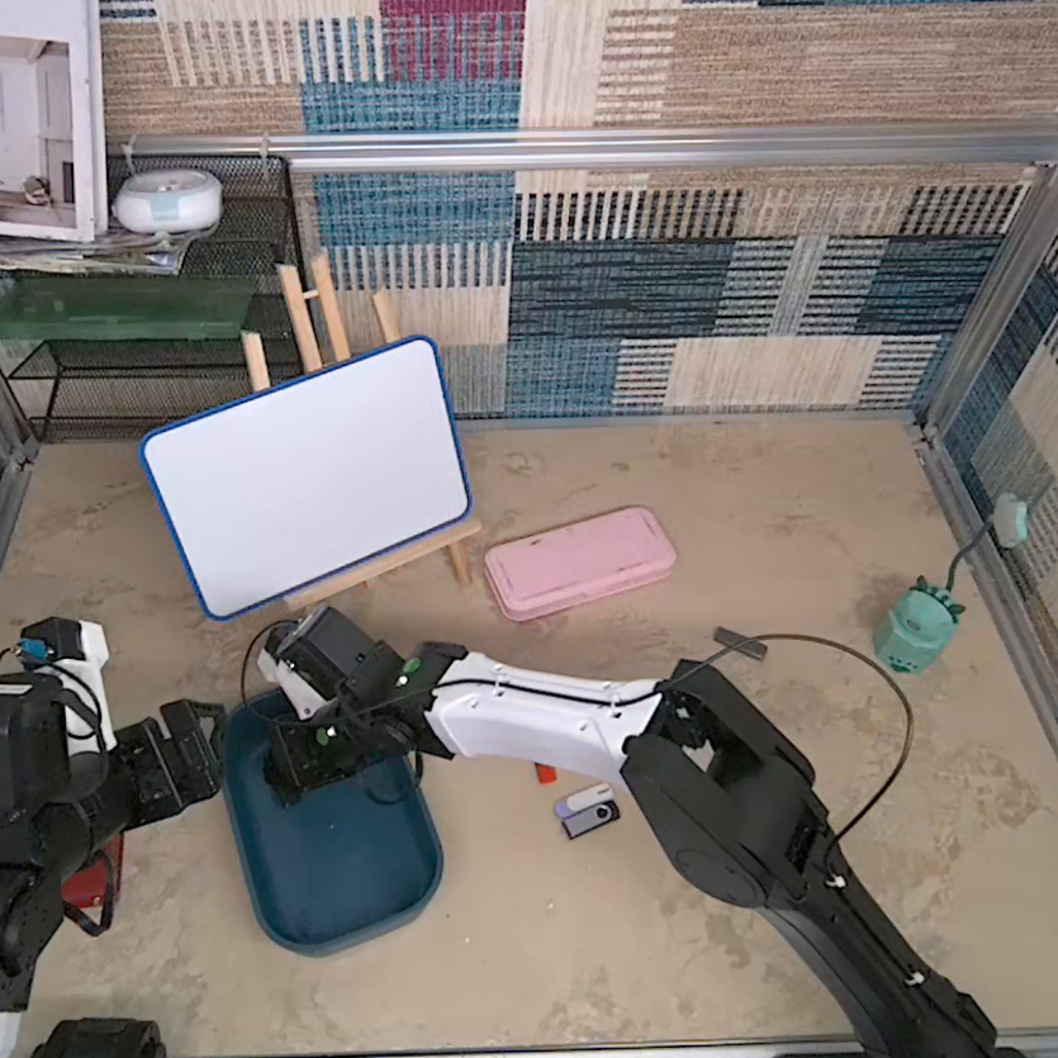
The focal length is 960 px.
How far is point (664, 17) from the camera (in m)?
0.880
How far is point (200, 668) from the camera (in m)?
1.017
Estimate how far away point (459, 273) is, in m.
1.107
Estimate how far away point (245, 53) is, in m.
0.895
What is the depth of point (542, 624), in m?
1.043
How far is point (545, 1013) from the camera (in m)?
0.803
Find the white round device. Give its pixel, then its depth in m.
(160, 199), 0.888 m
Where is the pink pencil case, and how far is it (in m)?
(587, 559), 1.070 m
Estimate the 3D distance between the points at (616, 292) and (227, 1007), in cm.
84.0
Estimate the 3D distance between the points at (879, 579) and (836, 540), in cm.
6.7
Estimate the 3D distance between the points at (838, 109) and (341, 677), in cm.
73.7
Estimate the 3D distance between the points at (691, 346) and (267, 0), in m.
0.627
